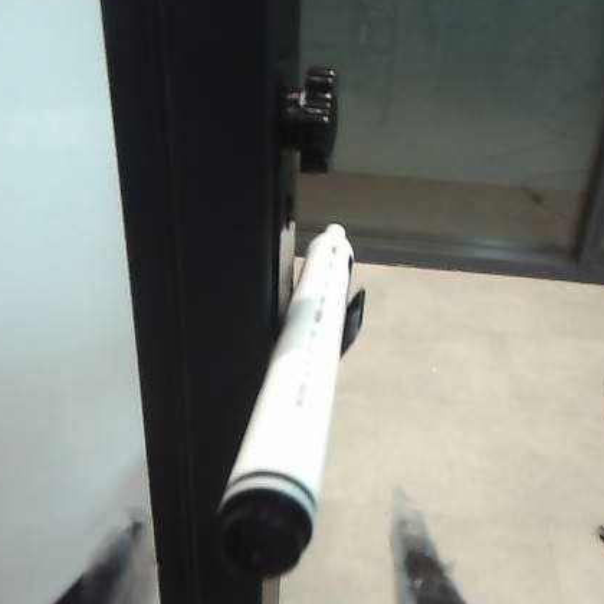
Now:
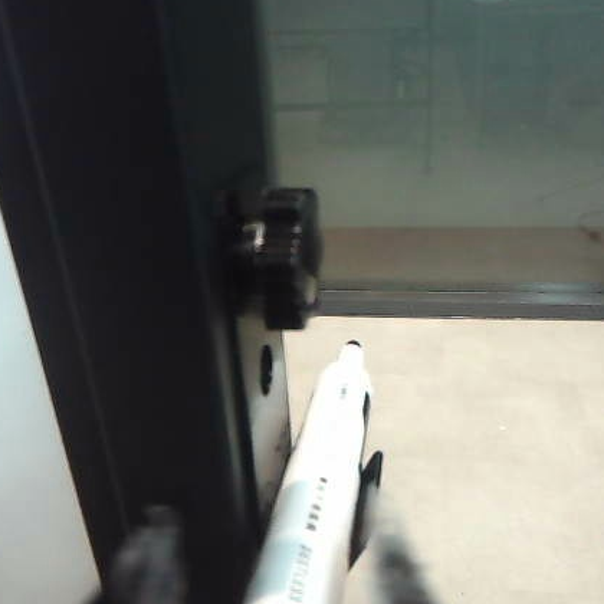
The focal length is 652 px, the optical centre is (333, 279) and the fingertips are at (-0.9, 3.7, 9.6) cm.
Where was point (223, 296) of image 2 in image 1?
[273, 144]
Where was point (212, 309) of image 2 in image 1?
[267, 149]
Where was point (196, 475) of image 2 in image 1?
[240, 275]
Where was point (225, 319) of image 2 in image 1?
[273, 161]
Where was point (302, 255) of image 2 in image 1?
[331, 116]
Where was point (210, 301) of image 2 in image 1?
[268, 142]
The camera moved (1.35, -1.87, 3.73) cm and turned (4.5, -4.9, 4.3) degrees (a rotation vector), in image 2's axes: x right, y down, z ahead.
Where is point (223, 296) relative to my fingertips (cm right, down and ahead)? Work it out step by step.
Same point in image 1: (273, 144)
Lens distortion: small
Without the rotation = (273, 144) rotated by (-4.5, 4.9, -4.3) degrees = (321, 200)
Shift in x = 321 - 223 = 98 px
Pixels from centre = 321 - 333 = -12 px
Depth = (focal length · move right - pixels from centre · move ahead) / shift = (652 · 1.35 - (-12) · 3.73) / 98 = (880.2 - (-44.76)) / 98 = 924.96 / 98 = 9.4 cm
Right of the camera = (x - centre x) · depth / focal length = (223 - 333) · 9.4 / 652 = -1.6 cm
Down from the camera = (y - centre y) · depth / focal length = (296 - 279) · 9.4 / 652 = 0.2 cm
Offset = (right, down, depth) - fingertips = (-1.6, 0.2, 9.4) - (-0.9, 3.7, 9.6) = (-0.7, -3.5, -0.2) cm
If I closed now, would that point be between the fingertips? no
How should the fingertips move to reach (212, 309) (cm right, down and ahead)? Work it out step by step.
Same point in image 1: (267, 149)
Lens distortion: small
Without the rotation = (267, 149) rotated by (-4.5, 4.9, -4.3) degrees = (316, 205)
Shift in x = 316 - 212 = 104 px
Pixels from centre = 316 - 333 = -17 px
Depth = (focal length · move right - pixels from centre · move ahead) / shift = (652 · 1.35 - (-17) · 3.73) / 104 = (880.2 - (-63.41)) / 104 = 943.61 / 104 = 9.1 cm
Right of the camera = (x - centre x) · depth / focal length = (212 - 333) · 9.1 / 652 = -1.7 cm
Down from the camera = (y - centre y) · depth / focal length = (309 - 279) · 9.1 / 652 = 0.4 cm
Offset = (right, down, depth) - fingertips = (-1.7, 0.4, 9.1) - (-0.9, 3.7, 9.6) = (-0.8, -3.3, -0.5) cm
If I closed now, would that point be between the fingertips? no
